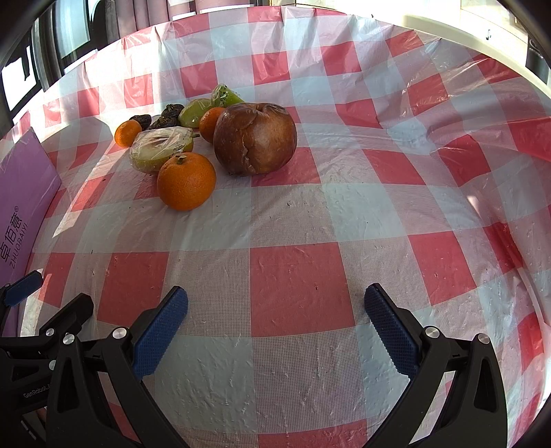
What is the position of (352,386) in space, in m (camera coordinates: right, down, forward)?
(0.039, 0.081, 0.082)

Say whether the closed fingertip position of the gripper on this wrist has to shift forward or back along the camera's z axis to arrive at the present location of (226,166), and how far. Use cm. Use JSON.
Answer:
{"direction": "forward", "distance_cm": 2.8}

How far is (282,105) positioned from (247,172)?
0.567 ft

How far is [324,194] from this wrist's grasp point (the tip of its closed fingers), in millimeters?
79

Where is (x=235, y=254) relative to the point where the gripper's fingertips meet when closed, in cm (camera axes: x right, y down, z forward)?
(-2.7, -2.0, 0.1)

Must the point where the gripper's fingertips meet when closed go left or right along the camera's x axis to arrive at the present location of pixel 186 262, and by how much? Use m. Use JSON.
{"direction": "left", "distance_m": 0.059}

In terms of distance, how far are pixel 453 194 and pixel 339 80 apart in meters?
0.225

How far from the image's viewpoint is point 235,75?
10.24 inches

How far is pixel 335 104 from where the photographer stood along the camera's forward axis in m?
0.256

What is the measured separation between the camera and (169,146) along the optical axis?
158mm

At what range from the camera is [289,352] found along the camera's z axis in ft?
0.314

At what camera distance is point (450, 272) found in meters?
0.116

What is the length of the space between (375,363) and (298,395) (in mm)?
44

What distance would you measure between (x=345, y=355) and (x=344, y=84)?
32.8 cm

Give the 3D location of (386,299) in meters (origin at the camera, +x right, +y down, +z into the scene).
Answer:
(0.052, 0.033, 0.086)

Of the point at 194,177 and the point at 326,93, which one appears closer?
the point at 194,177

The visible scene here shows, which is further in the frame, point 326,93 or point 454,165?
point 326,93

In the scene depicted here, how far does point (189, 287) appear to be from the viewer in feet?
0.383

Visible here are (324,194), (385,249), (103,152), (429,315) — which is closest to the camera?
(429,315)

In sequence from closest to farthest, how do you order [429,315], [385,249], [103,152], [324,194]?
[429,315]
[385,249]
[324,194]
[103,152]

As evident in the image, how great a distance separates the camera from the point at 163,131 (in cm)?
17.2

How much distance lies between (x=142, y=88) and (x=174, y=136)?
19.6 centimetres

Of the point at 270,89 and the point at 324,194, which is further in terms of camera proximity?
the point at 270,89

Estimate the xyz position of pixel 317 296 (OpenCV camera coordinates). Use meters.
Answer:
(0.023, 0.038, 0.113)

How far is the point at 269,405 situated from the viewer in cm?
7.8

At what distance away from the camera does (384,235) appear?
13.7cm

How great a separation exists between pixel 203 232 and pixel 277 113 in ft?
0.334
